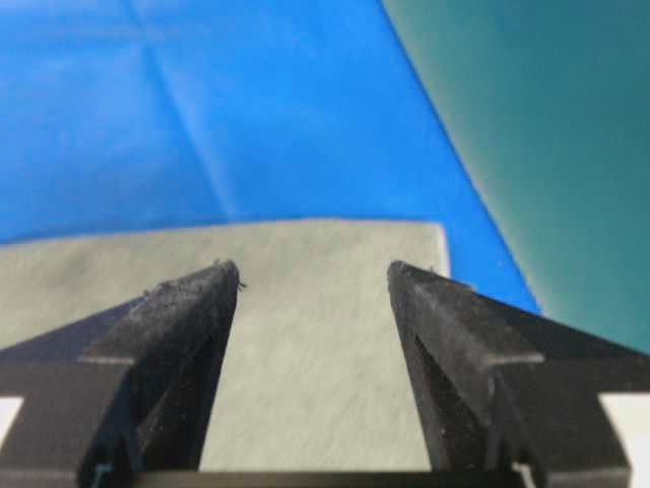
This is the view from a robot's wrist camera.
What's the z-distance of the surface at (375, 452) from the camera? No need to be exact.

The distance from the camera to the surface at (375, 452) is 13in.

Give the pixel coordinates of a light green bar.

I can't find the light green bar in this picture.

Give the depth of the surface at (274, 295) relative to the camera. No need to be exact.

The estimated depth of the surface at (274, 295) from the camera is 14in.

